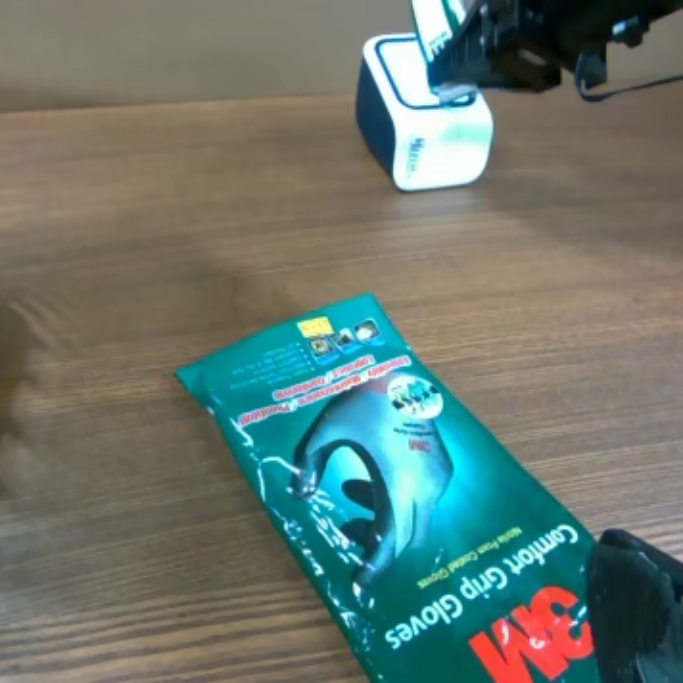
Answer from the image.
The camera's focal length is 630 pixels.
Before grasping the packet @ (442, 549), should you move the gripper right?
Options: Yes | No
Yes
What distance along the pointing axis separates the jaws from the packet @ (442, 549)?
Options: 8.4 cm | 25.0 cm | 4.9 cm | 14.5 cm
14.5 cm
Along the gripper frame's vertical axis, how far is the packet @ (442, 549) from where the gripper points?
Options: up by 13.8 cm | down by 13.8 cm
down by 13.8 cm
